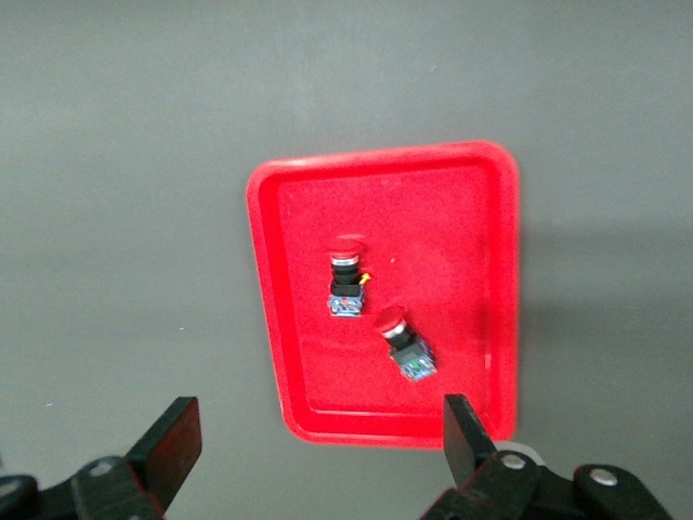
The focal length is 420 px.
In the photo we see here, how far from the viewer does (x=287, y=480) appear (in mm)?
568

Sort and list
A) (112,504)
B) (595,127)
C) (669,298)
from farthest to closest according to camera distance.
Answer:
(669,298) → (595,127) → (112,504)

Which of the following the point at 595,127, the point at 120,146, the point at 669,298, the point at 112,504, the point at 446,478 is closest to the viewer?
the point at 112,504

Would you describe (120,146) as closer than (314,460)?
Yes

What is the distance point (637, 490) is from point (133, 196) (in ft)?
1.728

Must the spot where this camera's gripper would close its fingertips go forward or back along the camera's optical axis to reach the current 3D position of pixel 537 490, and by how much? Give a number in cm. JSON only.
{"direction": "back", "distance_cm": 6.7}

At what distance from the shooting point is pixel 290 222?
0.462 meters

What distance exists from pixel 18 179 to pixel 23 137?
0.177 feet

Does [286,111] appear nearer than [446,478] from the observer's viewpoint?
Yes

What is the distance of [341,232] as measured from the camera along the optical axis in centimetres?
45.5

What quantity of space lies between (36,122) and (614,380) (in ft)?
2.342

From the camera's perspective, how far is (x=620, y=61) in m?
0.363

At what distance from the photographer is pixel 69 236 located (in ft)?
1.721

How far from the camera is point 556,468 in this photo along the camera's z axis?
19.11 inches

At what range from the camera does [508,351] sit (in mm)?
439

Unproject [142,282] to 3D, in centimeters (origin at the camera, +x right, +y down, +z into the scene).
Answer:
(-26.0, 2.2, 52.3)

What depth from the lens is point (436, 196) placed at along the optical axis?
424mm

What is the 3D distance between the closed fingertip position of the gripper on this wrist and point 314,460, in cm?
43.4

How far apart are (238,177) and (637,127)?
1.283ft

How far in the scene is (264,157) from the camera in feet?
1.470

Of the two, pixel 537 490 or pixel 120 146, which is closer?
pixel 537 490

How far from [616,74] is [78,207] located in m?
0.594

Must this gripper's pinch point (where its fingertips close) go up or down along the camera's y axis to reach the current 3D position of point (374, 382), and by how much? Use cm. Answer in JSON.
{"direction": "down", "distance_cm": 7.8}

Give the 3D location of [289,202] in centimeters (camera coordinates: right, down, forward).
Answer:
(-6.5, -6.8, 45.6)

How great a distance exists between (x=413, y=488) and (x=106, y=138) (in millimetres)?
563

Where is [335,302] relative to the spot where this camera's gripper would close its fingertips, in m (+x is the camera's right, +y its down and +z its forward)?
(-0.005, -0.022, 0.284)

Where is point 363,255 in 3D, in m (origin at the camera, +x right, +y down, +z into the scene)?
(0.015, -0.010, 0.457)
